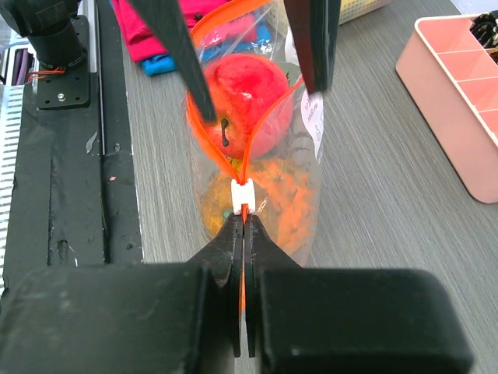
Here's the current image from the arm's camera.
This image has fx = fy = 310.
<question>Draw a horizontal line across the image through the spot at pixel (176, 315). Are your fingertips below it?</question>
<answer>no</answer>
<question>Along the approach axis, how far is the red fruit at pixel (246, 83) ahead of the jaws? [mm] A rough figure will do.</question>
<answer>115 mm</answer>
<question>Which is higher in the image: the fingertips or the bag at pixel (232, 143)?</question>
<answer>the bag at pixel (232, 143)</answer>
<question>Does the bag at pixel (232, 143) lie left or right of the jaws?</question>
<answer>left</answer>
